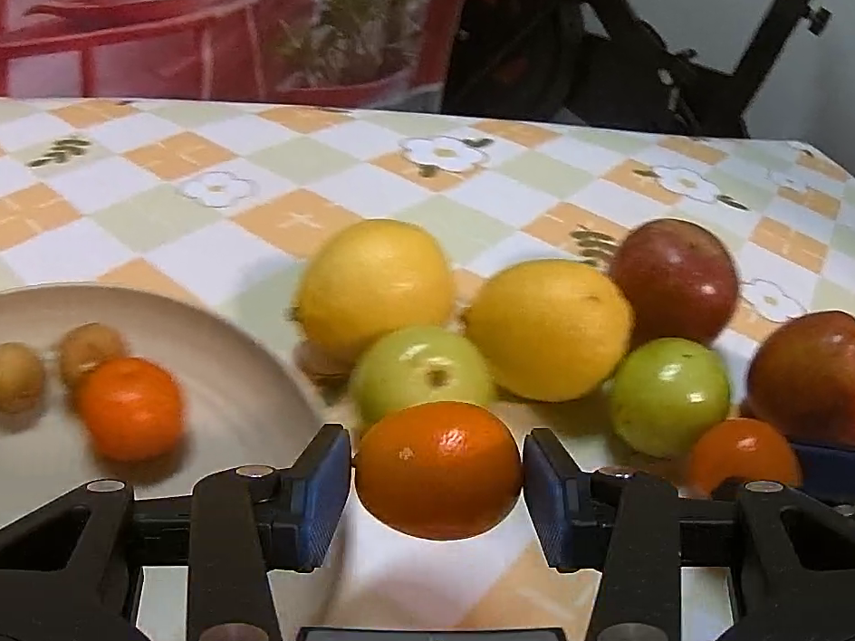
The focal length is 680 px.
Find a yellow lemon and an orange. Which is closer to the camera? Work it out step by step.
Yellow lemon: pixel (549, 325), depth ≈ 24.0 cm
Orange: pixel (438, 468), depth ≈ 13.9 cm
Compare the depths: 13.9 < 24.0
Answer: orange
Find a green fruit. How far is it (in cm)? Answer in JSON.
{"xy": [670, 387], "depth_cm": 23.2}
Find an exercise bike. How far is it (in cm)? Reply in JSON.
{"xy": [519, 55], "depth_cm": 137.0}
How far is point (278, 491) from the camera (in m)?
0.111
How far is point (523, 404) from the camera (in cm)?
26.6
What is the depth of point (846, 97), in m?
1.212
